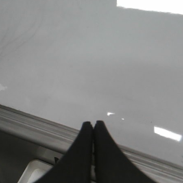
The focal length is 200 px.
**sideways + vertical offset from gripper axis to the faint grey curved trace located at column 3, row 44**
Roughly 84 millimetres to the left and 37 millimetres up.

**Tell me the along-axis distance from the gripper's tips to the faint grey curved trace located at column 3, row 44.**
It's 89 millimetres.

